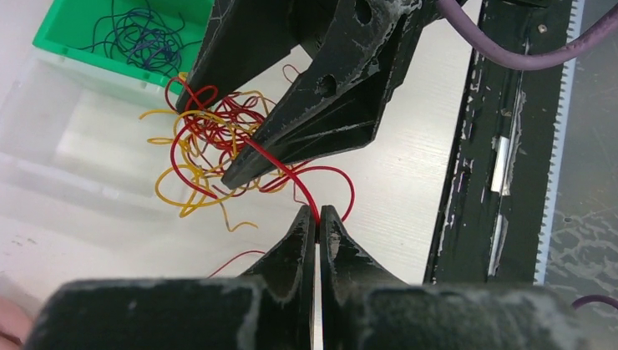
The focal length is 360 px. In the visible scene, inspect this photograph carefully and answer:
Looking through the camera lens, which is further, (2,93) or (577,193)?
(2,93)

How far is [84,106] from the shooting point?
1.454 ft

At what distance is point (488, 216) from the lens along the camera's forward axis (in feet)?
1.38

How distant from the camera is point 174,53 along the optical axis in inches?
17.59

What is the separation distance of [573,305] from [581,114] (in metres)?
0.23

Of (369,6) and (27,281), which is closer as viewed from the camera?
(369,6)

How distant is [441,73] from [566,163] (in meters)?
0.19

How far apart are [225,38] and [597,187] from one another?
1.551 feet

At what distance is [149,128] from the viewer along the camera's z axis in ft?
1.44

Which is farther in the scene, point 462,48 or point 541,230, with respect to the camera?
point 462,48

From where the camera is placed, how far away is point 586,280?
1.337 ft

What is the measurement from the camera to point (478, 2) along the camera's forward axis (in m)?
0.46

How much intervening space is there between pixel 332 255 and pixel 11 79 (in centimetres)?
53.5

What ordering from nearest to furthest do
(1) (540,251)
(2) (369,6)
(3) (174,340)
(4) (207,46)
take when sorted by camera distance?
(3) (174,340) < (2) (369,6) < (4) (207,46) < (1) (540,251)

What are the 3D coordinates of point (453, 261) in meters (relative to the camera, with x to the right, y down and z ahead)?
(0.167, 0.100, 0.413)

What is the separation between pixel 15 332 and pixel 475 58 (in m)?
0.60

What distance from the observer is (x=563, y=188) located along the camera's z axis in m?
0.42

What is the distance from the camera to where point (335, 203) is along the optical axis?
426 millimetres

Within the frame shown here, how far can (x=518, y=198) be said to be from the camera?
1.382 ft

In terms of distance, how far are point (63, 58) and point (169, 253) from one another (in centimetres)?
23.2

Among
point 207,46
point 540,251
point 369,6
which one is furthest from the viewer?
point 540,251

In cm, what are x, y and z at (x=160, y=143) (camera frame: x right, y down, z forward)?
(-17.6, -3.8, 43.5)

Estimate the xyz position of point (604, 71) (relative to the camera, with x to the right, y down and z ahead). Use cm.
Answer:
(38.1, -13.4, 44.3)
